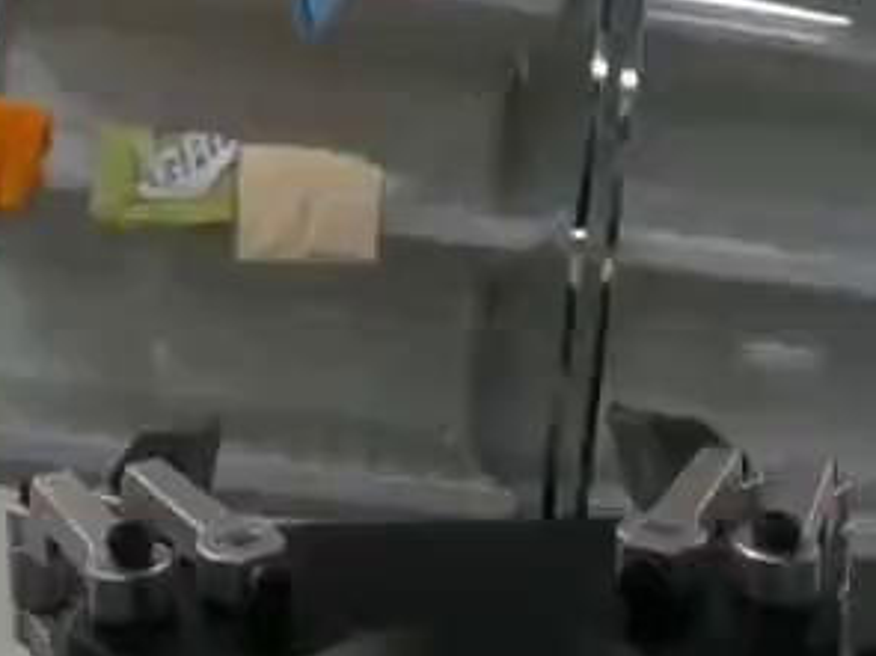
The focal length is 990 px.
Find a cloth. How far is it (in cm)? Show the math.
Location: (310, 194)
Edges: (239, 203), (381, 203)
Apparent size = 381 - 239 = 142 px
Real size ≈ 18.9 cm
Distance from the camera = focal length * real size / apparent size = 990 * 18.9 / 142 = 131.8 cm
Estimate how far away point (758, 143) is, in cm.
150.2
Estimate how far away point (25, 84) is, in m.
1.664
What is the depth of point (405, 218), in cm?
133.5
